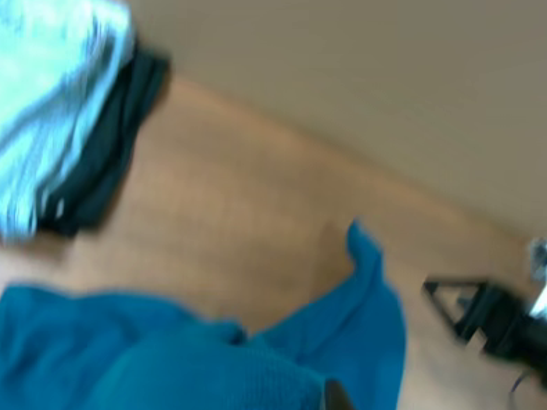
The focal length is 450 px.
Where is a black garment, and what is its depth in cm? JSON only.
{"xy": [79, 200], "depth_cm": 44.2}
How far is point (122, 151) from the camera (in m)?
0.50
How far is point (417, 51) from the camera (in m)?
0.48
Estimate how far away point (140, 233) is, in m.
0.49
